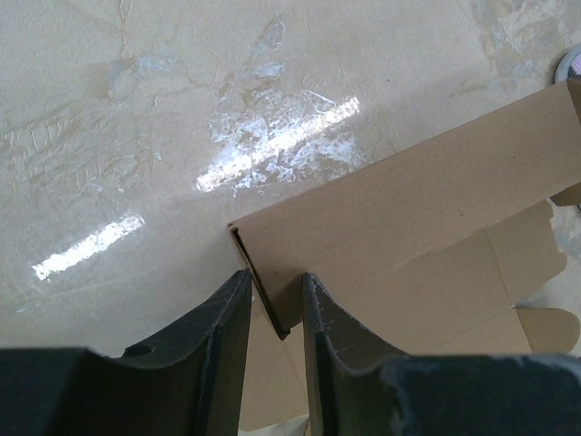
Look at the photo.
Is it more than 40 cm from the camera to point x=188, y=50? (yes/no)
Answer: No.
For this image, determine the depth of point x=17, y=325. I need it in cm. Round it. Reply in plain English.
Answer: Roughly 21 cm.
please estimate depth for point x=170, y=81
I need it in cm. Round it. Reply in plain English.
Answer: Point x=170, y=81 sits about 22 cm away.
distance camera point x=51, y=92
I need it in cm. Round it. Reply in plain English.
Answer: Depth: 21 cm.
how far away is point x=79, y=228 from the camera in this shot
I need it in cm. Round it. Reply in plain English.
Answer: Close to 21 cm.
Of point x=459, y=187 and point x=384, y=332, which sits deeper in the scene? Reply in plain English.
Answer: Point x=384, y=332 lies farther out.
Estimate the distance that separates point x=384, y=332 and point x=170, y=81. I need it in cm. Round it. Reply in plain English.
Answer: About 22 cm apart.
